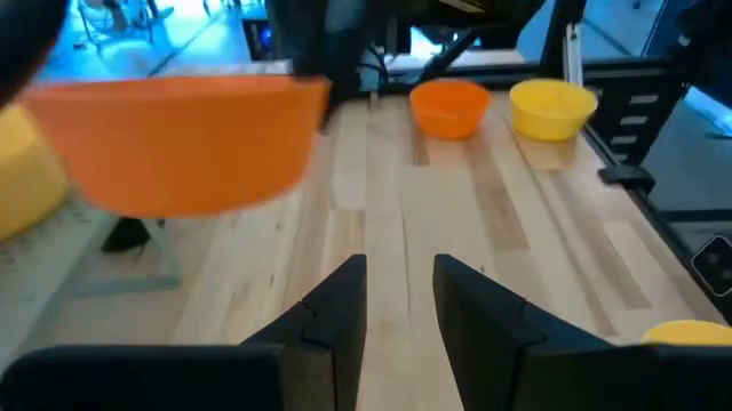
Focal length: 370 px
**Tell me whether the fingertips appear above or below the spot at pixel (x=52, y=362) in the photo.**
Above

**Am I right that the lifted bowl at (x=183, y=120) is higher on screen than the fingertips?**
Yes

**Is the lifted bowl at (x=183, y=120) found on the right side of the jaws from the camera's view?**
No

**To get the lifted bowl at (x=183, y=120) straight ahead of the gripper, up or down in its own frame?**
Up

